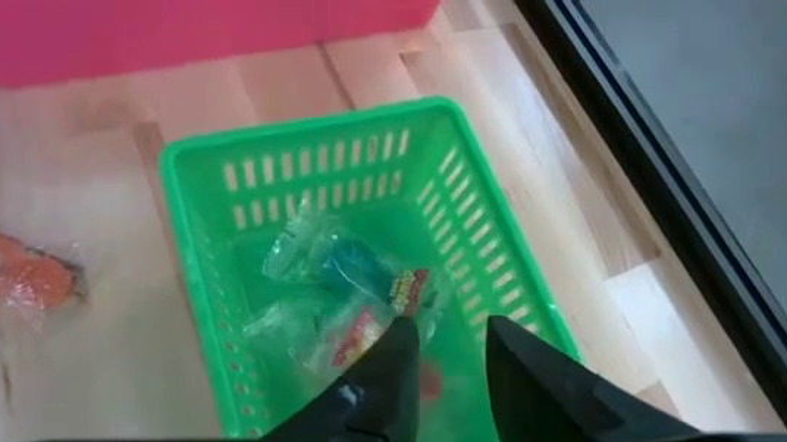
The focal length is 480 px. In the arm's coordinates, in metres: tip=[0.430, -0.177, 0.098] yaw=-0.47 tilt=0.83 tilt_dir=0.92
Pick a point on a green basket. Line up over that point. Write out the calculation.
Green basket: at (317, 279)
Spot straight below the gripper: (395, 412)
Offset right in the image ≈ -0.036 m
Offset up in the image ≈ 0.051 m
Image right, in the arm's axes = (cos(yaw), sin(yaw)) = (cos(-0.47), sin(-0.47)) = (0.892, -0.453)
Image up, in the arm's axes = (-sin(yaw), cos(yaw)) = (0.453, 0.892)
Move = offset right × image right + offset up × image up = -0.036 × (0.892, -0.453) + 0.051 × (0.453, 0.892) = (-0.009, 0.062) m
Target = tip + move = (0.430, -0.177) + (-0.009, 0.062) = (0.421, -0.115) m
Length of the move = √((-0.009)² + 0.062²) = 0.063 m
Lined up before the move (within 0.02 m)? 0.063 ≥ 0.02, so no
